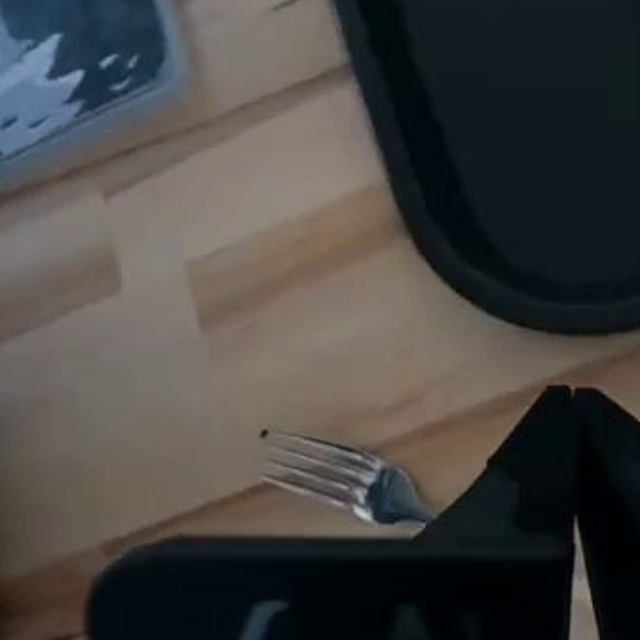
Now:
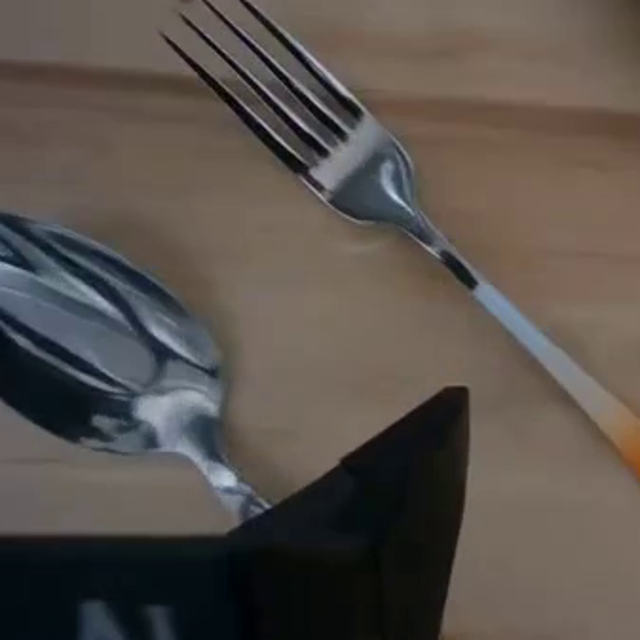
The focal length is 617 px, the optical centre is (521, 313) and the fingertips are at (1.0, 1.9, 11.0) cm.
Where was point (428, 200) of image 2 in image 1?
[427, 494]
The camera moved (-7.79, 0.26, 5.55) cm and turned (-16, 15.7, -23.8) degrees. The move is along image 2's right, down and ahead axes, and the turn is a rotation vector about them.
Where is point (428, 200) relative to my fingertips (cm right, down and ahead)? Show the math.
Match in image 1: (427, 494)
Lens distortion: small
Without the rotation = (427, 494) rotated by (16, -15.7, 23.8) degrees = (217, 237)
Shift in x = 217 − 428 = -211 px
Pixels from centre = 217 − 521 = -304 px
Depth = (focal length × move right − pixels from centre × move ahead) / shift = (617 × (-7.79) − (-304) × 5.55) / (-211) = (-4806.43 − (-1687.2)) / (-211) = -3119.23 / (-211) = 14.8 cm
Right of the camera = (x − centre x) × depth / focal length = (428 − 521) × 14.8 / 617 = -2.2 cm
Down from the camera = (y − centre y) × depth / focal length = (200 − 313) × 14.8 / 617 = -2.7 cm
Offset = (right, down, depth) − fingertips = (-2.2, -2.7, 14.8) − (1.0, 1.9, 11.0) = (-3.2, -4.6, 3.8) cm
Between the fingers? no
